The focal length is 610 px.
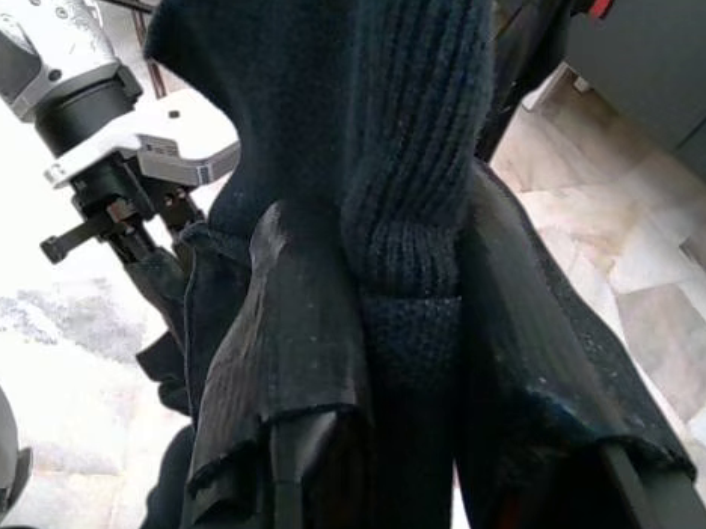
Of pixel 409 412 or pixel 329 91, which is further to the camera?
pixel 329 91

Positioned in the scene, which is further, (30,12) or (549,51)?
(549,51)

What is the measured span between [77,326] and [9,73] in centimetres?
77.8

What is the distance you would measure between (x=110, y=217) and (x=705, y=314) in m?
1.379

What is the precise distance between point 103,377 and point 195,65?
93.8 cm

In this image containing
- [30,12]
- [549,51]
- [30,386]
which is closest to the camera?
[30,12]

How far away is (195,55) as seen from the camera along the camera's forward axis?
4.22 inches

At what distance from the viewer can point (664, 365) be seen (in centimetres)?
123.8

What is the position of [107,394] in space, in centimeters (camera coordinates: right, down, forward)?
(-38.0, 20.1, 93.5)

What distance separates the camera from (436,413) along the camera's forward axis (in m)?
0.066

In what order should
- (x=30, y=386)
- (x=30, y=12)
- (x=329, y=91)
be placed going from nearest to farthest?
1. (x=329, y=91)
2. (x=30, y=12)
3. (x=30, y=386)

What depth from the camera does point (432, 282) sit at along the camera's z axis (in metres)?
0.064

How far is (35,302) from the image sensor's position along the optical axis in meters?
0.983

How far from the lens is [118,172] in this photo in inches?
11.27

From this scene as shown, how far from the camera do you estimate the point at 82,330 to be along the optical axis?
97.8cm

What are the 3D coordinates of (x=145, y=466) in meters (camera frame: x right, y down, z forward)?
(-0.306, 0.299, 0.893)

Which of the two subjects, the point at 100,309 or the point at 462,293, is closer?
the point at 462,293

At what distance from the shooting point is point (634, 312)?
4.260 feet

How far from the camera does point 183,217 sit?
315 millimetres

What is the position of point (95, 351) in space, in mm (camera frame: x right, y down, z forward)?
(-411, 140, 966)

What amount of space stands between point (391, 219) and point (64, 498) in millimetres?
942

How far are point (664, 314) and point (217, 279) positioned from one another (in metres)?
1.371
